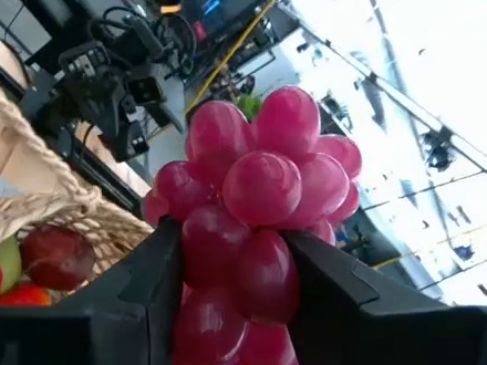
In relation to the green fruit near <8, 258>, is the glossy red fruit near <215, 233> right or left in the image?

right

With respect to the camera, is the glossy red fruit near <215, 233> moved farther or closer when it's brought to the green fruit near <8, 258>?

farther

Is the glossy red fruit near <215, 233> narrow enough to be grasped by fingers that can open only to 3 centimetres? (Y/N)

Y

